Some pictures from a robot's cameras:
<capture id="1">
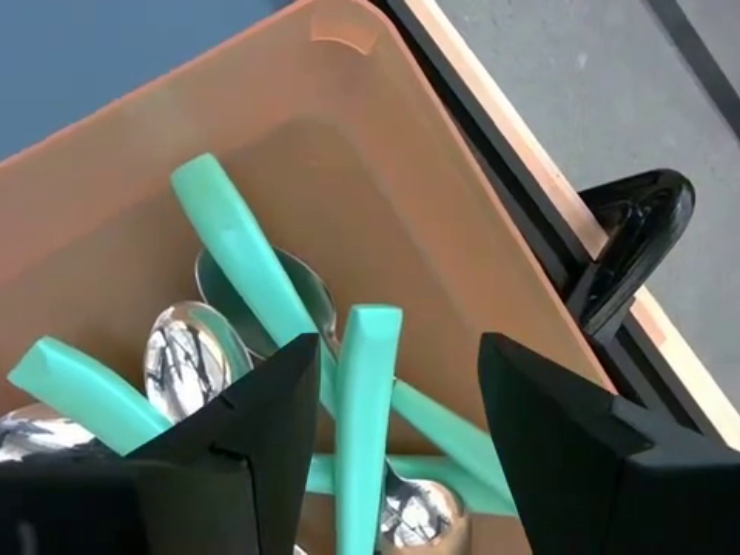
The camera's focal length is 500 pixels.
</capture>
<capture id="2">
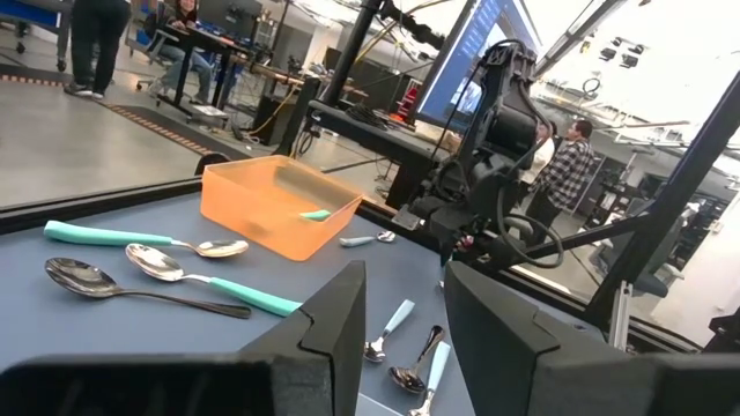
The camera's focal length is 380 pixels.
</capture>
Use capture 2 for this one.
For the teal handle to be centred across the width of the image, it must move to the right.
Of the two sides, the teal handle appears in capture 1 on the left.
